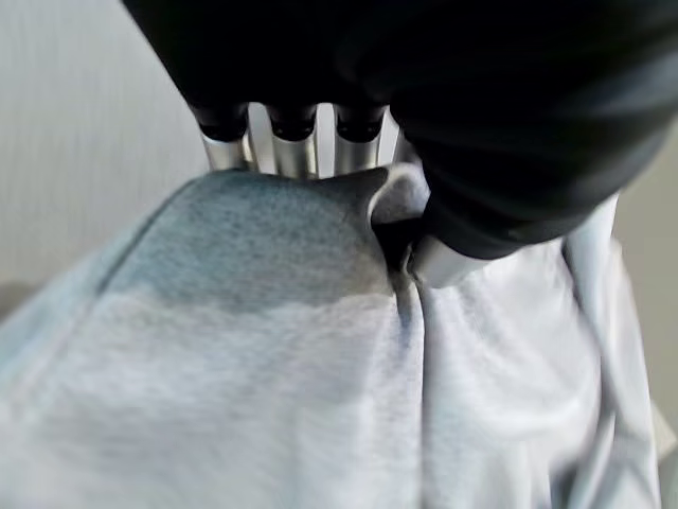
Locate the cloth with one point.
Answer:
(277, 349)

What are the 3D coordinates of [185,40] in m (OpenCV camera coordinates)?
(-0.031, -0.045, 0.065)

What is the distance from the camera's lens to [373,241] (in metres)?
0.12

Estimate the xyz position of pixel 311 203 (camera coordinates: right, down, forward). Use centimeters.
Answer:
(-1.2, -2.4, 11.5)

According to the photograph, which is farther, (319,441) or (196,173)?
(196,173)

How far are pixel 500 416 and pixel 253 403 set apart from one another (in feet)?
0.32

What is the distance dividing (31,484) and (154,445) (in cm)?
3.4

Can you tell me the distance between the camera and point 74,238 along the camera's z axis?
0.765 ft

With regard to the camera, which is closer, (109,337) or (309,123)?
(109,337)

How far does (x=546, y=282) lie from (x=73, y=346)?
0.23 meters

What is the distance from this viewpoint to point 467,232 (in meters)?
0.07

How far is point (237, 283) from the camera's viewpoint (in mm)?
110

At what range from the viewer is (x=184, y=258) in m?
0.11

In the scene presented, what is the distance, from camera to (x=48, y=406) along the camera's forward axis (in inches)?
3.89

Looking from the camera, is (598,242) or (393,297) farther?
(598,242)

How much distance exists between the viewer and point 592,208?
0.06 metres

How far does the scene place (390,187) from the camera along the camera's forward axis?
0.12 metres
